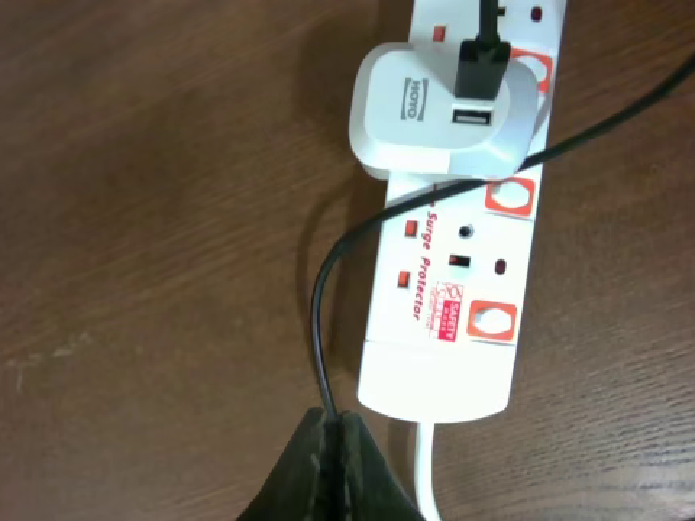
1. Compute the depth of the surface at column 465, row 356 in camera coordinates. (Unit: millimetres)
I'd estimate 200 mm.
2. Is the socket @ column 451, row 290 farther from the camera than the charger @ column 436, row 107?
Yes
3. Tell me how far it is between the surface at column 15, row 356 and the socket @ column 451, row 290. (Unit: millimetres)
240 mm or so.
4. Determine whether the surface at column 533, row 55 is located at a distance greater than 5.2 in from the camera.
Yes
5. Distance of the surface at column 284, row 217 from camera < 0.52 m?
Yes
